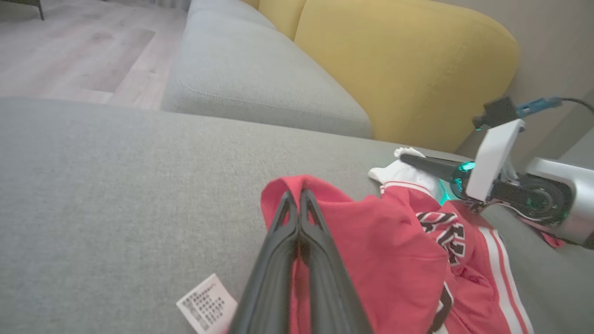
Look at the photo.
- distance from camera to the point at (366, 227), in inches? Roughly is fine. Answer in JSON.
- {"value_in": 5}
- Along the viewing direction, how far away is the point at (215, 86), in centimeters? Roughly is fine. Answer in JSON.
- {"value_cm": 49}
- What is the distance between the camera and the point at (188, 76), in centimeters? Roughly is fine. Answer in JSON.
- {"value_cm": 50}
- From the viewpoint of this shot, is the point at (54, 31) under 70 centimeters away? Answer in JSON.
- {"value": false}
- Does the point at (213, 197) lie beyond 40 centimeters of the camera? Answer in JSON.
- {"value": false}
